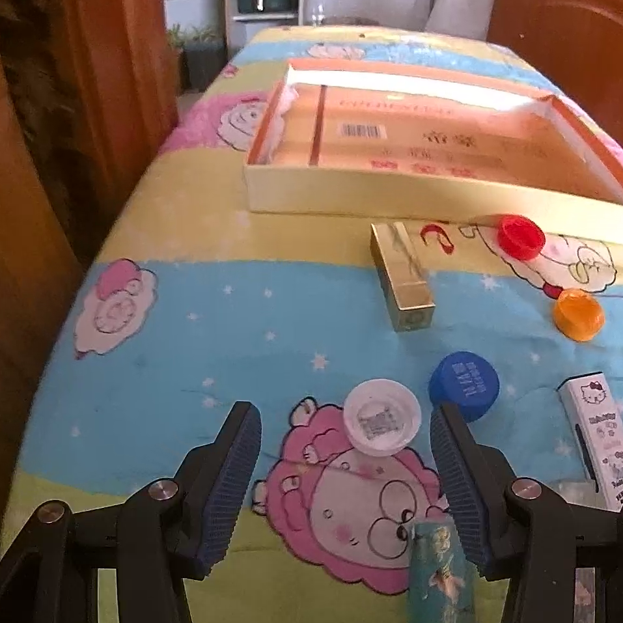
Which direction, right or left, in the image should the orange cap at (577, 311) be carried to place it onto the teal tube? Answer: left
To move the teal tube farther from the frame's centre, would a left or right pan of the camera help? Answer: left
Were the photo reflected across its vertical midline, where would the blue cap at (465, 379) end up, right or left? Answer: left
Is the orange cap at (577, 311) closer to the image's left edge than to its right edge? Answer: no
